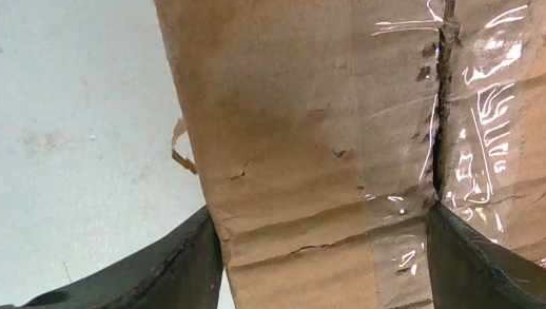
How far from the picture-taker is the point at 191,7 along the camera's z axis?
0.340 ft

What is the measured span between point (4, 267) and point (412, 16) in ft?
1.09

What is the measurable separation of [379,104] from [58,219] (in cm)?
28.0

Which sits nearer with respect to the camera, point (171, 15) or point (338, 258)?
point (171, 15)

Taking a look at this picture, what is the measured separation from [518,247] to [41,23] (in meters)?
0.27

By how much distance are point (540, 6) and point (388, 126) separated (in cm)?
5.2

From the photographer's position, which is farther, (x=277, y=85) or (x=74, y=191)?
(x=74, y=191)

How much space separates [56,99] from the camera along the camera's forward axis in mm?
296

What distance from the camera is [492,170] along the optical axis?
133mm

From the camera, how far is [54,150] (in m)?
0.31

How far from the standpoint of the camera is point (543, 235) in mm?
149

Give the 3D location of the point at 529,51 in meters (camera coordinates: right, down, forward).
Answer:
(0.072, -0.029, 0.118)

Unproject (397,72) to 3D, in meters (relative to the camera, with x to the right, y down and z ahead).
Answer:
(0.032, -0.021, 0.114)

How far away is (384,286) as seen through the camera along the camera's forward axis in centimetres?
14.5

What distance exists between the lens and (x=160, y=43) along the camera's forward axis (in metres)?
0.30

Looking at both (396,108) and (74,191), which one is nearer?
(396,108)

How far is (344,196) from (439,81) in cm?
4.1

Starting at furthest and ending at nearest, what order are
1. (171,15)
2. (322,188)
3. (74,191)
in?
(74,191)
(322,188)
(171,15)

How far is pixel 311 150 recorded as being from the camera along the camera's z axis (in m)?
0.12

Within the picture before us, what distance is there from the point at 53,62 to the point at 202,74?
0.697ft

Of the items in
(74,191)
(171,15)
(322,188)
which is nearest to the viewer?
(171,15)

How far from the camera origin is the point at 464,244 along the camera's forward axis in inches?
4.05

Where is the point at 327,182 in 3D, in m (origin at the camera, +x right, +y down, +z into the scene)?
(0.015, 0.008, 0.125)
